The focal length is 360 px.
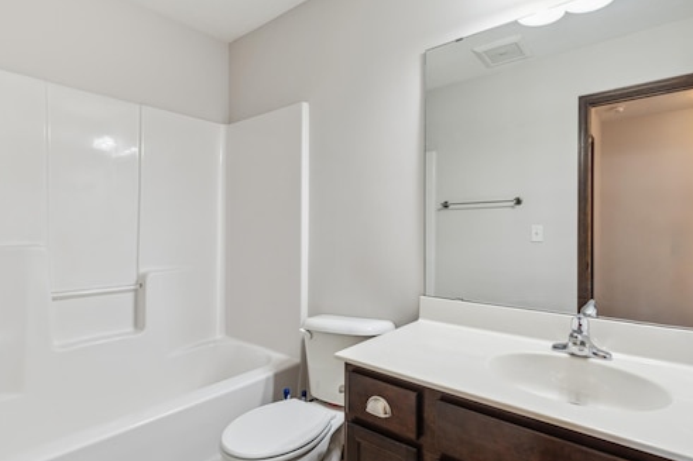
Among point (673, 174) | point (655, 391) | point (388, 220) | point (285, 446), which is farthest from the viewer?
point (388, 220)

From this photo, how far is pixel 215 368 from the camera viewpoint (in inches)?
95.0

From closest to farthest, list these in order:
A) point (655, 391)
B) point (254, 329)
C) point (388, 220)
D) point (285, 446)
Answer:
point (655, 391) → point (285, 446) → point (388, 220) → point (254, 329)

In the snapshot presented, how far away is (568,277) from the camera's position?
1.23 m

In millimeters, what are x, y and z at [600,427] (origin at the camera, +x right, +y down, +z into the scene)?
(507, 394, 669)

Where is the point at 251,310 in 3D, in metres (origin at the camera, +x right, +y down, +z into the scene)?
(-0.59, 0.51, 2.36)

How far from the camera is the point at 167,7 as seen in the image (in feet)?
7.64

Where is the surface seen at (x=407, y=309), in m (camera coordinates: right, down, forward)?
(0.29, 0.37, 1.65)

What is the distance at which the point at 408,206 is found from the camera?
167 centimetres

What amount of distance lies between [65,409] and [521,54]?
8.65ft

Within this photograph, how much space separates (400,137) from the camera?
5.58 ft

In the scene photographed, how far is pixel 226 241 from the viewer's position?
259cm

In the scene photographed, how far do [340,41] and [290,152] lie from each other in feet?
2.14

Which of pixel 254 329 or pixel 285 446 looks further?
pixel 254 329

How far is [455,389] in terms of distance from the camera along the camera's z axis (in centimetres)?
88

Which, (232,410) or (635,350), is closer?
(635,350)

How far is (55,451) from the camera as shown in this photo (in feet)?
4.29

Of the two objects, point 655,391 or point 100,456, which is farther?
point 100,456

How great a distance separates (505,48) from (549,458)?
1.38m

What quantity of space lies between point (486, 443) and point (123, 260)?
2.11m

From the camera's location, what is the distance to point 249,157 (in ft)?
7.91

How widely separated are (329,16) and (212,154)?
3.81 ft

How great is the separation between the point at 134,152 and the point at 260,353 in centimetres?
137
